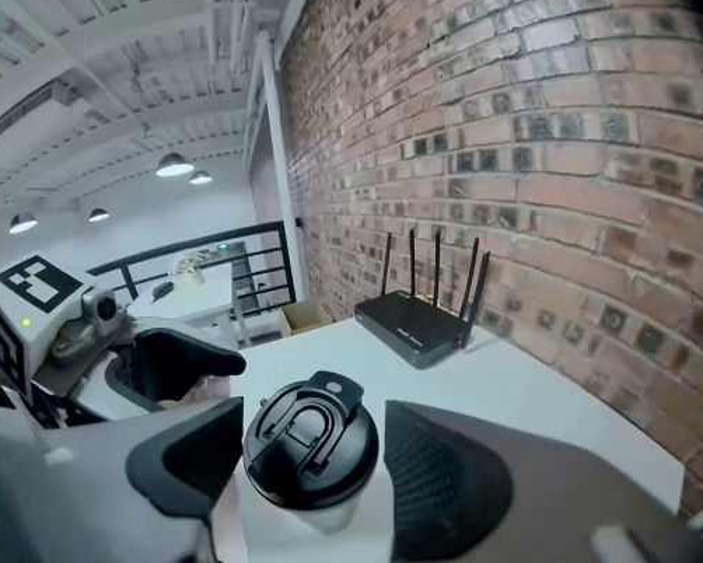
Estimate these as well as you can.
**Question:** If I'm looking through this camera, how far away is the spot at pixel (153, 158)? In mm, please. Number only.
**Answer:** 2430

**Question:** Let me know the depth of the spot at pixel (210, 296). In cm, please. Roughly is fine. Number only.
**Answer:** 77

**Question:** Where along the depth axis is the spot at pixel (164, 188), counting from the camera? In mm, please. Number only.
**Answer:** 2841

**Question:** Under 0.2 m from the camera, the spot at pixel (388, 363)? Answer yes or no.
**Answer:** no

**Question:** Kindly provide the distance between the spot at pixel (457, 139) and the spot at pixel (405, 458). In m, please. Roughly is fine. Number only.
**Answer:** 0.61

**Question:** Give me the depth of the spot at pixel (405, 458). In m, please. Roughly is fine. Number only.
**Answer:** 0.07

